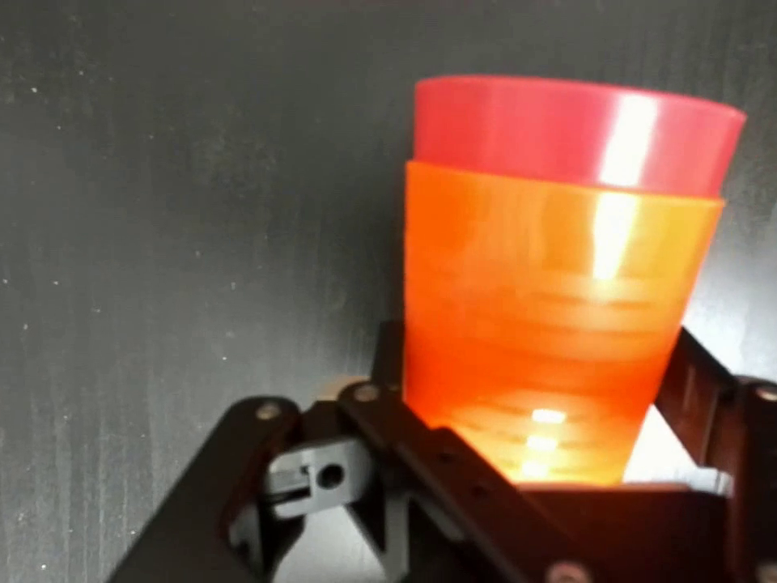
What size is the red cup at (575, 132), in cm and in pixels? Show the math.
Physical size ≈ 6.8 cm
Edges: (415, 115), (733, 150)
Size in pixels = sqrt((733 - 415)^2 + (150 - 115)^2) = 320 px
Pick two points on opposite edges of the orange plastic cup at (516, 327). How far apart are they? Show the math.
Physical size ≈ 6.1 cm
Edges: (406, 314), (672, 347)
Size in pixels = sqrt((672 - 406)^2 + (347 - 314)^2) = 268 px
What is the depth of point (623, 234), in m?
0.11
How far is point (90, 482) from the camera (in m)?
0.20
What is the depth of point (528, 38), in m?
0.18
